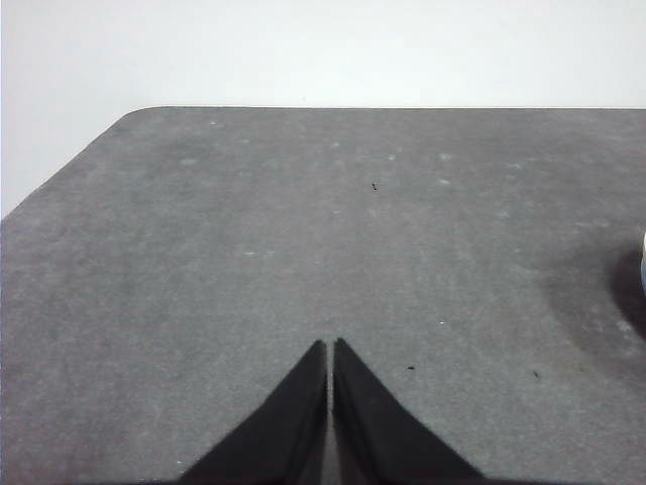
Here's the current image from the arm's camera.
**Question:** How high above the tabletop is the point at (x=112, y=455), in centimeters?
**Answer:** Its height is 0.0 cm.

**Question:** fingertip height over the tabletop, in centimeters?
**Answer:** The tips are 11.8 cm up.

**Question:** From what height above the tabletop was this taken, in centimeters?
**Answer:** It's 21.0 cm up.

